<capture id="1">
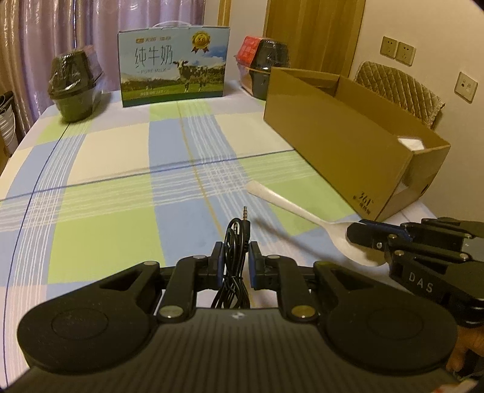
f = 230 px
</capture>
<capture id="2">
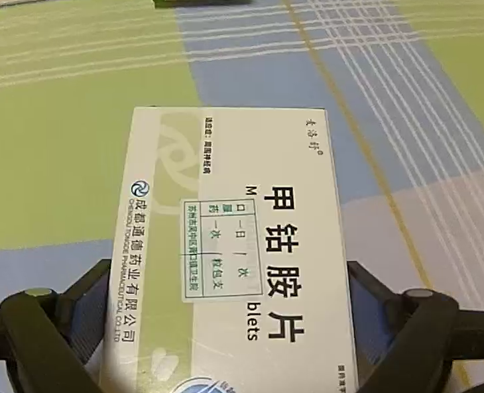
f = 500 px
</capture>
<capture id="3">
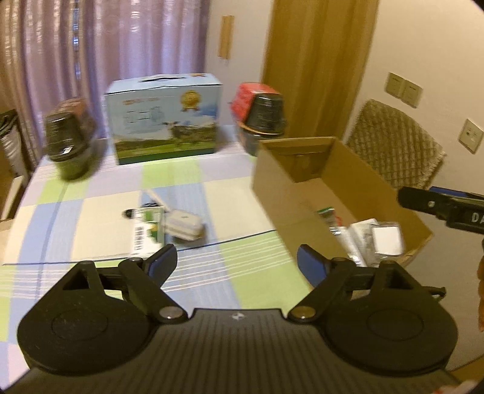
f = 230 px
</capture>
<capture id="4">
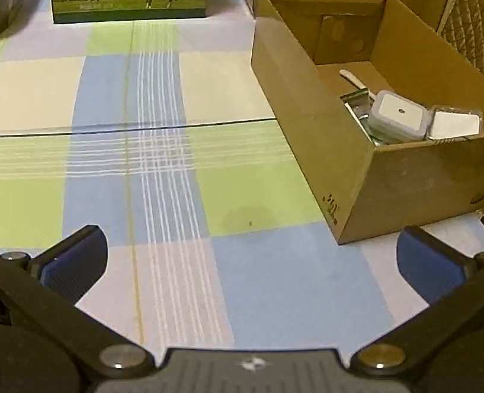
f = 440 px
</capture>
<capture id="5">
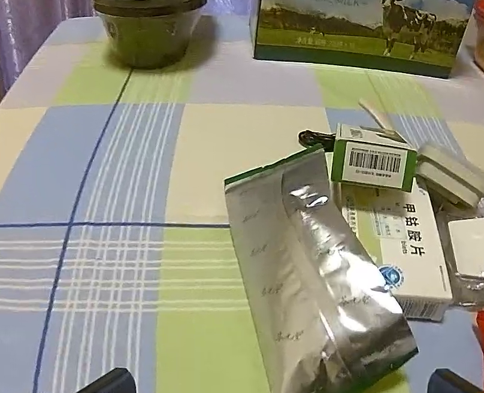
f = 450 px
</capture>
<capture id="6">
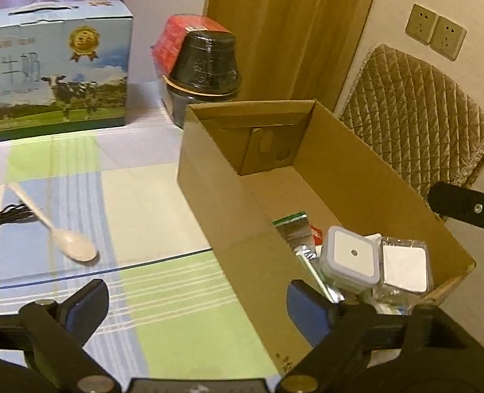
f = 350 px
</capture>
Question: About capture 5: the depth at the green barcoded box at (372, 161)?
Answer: Roughly 0.288 m

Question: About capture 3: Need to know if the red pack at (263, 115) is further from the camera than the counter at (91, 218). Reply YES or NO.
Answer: YES

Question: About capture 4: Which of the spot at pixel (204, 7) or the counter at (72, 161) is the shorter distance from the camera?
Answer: The counter at (72, 161)

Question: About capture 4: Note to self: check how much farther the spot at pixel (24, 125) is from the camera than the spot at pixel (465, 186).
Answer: Roughly 0.076 m

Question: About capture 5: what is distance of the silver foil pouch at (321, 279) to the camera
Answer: Roughly 0.234 m

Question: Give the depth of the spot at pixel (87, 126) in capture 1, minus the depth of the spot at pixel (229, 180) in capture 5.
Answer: 0.076 m

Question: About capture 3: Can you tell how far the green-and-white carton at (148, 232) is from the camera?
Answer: Roughly 0.367 m

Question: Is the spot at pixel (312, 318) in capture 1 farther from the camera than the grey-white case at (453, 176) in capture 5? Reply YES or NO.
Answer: NO

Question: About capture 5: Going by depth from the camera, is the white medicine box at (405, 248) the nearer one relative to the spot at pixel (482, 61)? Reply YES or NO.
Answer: YES

